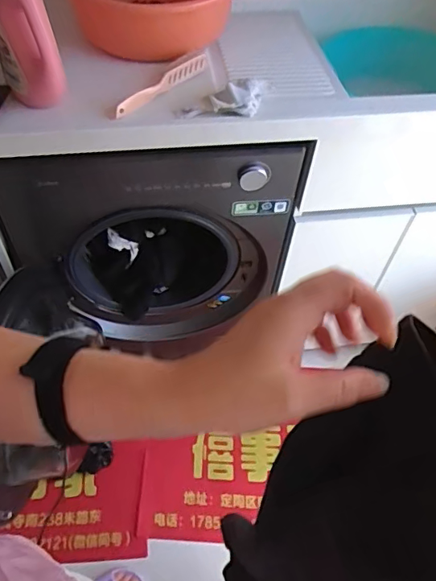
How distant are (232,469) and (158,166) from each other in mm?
877

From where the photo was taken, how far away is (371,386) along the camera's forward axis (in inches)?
11.45

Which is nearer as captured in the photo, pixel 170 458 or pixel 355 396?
pixel 355 396

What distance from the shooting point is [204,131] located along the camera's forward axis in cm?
81.7

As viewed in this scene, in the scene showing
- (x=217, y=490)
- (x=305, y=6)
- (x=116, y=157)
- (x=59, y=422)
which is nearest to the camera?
(x=59, y=422)

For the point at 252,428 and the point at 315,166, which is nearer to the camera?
the point at 252,428

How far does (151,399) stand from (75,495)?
46.17 inches

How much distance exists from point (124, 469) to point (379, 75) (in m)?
1.183

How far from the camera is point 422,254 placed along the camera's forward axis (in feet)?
3.942

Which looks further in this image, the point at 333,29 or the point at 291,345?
the point at 333,29

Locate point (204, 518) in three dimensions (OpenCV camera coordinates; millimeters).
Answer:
(-36, 578, 1308)

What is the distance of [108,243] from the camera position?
1213mm

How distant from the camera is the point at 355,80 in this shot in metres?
1.150

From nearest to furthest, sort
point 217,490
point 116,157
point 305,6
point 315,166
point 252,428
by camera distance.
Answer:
point 252,428 < point 116,157 < point 315,166 < point 305,6 < point 217,490

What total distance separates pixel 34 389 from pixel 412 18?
1.303 m

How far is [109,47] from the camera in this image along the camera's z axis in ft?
2.932

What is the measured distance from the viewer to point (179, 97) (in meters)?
0.836

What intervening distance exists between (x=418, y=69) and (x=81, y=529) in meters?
1.364

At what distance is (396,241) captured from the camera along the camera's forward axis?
3.855 ft

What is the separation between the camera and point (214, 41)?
2.988 ft

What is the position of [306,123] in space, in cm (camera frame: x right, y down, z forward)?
(15.1, -28.4, 82.9)

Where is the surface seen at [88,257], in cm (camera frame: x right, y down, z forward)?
(-32.8, -8.5, 123.2)

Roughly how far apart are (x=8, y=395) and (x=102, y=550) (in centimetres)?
111.2
